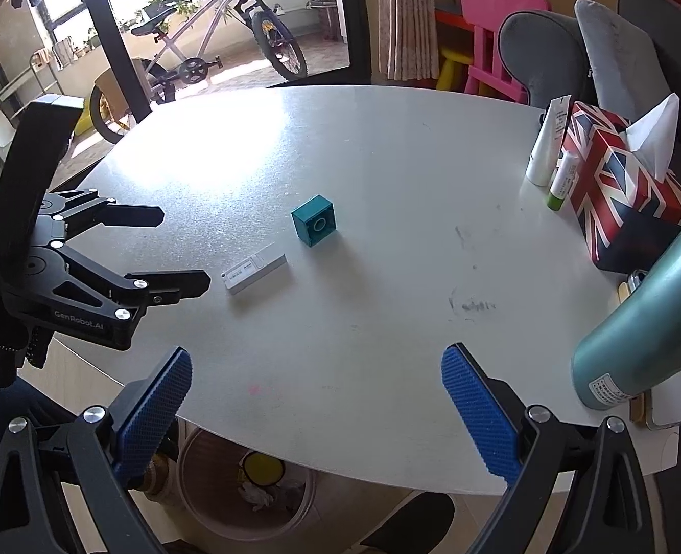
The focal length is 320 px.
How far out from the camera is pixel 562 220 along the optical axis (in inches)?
10.54

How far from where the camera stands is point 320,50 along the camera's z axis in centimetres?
190.5

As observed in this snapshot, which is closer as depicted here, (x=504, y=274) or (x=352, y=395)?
(x=352, y=395)

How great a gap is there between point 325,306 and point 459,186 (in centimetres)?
19.1

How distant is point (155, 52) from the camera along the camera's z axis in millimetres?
1078

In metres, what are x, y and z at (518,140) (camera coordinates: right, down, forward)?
(0.247, -0.180, 0.351)

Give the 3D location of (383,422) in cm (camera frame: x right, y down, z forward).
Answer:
(3.0, 9.5, 18.9)

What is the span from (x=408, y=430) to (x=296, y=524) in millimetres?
281

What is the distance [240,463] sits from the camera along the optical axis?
20.70 inches

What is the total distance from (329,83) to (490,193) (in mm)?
1401

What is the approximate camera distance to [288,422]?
19.4cm

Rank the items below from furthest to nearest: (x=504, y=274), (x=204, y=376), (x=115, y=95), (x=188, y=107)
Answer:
(x=115, y=95), (x=188, y=107), (x=504, y=274), (x=204, y=376)

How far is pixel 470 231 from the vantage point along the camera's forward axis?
0.271 metres

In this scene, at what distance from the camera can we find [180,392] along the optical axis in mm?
95

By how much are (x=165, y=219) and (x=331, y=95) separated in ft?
1.081

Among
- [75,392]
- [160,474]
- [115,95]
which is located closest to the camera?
[160,474]

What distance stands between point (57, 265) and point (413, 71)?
146.4cm

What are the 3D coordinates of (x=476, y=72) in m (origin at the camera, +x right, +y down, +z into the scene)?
(0.523, -0.739, 0.901)

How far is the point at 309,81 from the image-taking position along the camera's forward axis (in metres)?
1.331

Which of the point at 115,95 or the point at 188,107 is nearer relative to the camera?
the point at 188,107

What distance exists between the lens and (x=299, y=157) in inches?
14.09

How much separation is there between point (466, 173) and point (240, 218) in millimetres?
250

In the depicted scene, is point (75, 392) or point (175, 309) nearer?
point (175, 309)
